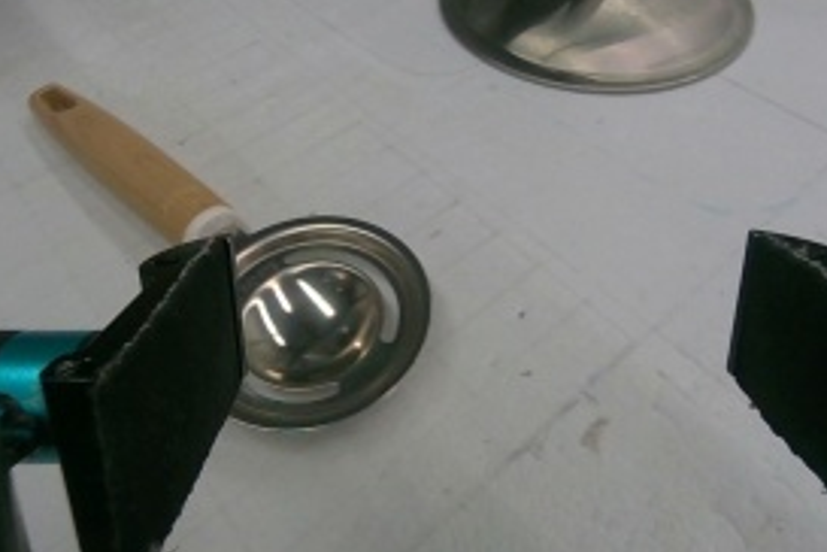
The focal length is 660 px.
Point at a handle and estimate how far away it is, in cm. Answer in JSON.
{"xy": [165, 192], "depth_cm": 21.3}
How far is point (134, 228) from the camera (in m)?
0.23
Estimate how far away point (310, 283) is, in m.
0.20
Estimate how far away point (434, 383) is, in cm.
18.8
